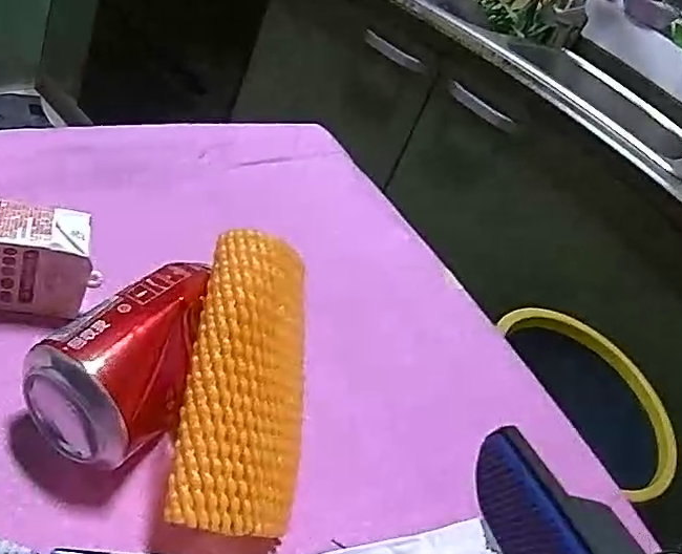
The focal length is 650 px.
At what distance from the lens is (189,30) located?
52.39 inches

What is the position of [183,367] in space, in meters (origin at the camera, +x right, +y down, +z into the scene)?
(-0.072, 0.042, 0.291)

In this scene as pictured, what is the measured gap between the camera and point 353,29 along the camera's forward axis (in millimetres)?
1056

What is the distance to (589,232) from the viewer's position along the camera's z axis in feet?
2.888

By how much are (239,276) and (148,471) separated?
104 millimetres

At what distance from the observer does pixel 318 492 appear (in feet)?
1.057

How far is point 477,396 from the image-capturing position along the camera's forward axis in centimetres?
43.3

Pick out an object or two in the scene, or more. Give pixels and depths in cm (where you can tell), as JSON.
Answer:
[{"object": "pink tablecloth", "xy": [437, 339], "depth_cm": 46.2}, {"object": "red can", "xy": [116, 360], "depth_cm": 25.5}, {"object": "orange foam net", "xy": [239, 391]}]

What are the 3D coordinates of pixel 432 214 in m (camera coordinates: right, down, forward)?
(0.152, -0.101, 1.051)

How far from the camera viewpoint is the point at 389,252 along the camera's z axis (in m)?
0.519

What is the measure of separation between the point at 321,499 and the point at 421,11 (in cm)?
86.8

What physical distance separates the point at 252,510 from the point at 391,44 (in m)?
0.896

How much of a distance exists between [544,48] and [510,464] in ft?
4.018

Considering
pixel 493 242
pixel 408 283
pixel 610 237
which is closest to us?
pixel 408 283

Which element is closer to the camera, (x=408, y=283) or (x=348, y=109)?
(x=408, y=283)

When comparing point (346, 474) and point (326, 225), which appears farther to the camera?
point (326, 225)

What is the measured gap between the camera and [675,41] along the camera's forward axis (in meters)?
1.194

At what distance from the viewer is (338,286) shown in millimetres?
460
